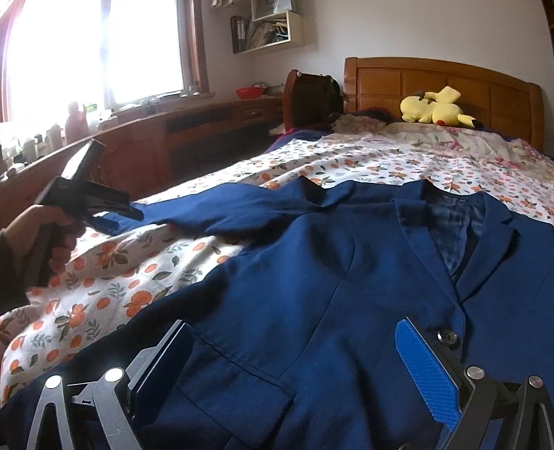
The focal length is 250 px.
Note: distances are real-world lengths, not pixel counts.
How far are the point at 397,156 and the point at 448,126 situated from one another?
791mm

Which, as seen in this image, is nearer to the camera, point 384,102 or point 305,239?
point 305,239

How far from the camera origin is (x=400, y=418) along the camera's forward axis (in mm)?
99

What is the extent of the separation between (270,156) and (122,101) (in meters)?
1.194

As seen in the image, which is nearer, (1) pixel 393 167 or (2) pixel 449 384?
(2) pixel 449 384

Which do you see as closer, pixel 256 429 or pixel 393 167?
pixel 256 429

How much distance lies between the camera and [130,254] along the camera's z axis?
0.329 meters

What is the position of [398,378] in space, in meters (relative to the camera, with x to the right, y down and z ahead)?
(0.077, 0.097, 0.125)

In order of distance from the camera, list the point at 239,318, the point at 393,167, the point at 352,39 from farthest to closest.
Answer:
the point at 352,39 > the point at 393,167 > the point at 239,318

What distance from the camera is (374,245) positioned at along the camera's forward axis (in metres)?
0.281

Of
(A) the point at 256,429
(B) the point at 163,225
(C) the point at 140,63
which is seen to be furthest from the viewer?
(C) the point at 140,63

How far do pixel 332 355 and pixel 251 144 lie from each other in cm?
151.3

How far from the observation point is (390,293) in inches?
8.15

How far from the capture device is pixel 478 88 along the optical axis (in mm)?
1048

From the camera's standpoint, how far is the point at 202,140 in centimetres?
129.9

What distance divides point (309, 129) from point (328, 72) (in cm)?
89.4

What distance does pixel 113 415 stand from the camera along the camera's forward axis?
0.042 m

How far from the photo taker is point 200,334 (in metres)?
0.189

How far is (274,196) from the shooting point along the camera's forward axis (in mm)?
386

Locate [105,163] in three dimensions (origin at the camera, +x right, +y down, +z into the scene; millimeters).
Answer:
(-725, -276, 861)

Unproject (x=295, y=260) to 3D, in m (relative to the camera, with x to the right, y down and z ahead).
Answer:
(0.018, 0.036, 0.250)

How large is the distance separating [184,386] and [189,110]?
1.334m

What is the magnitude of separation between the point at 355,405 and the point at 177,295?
0.580 feet
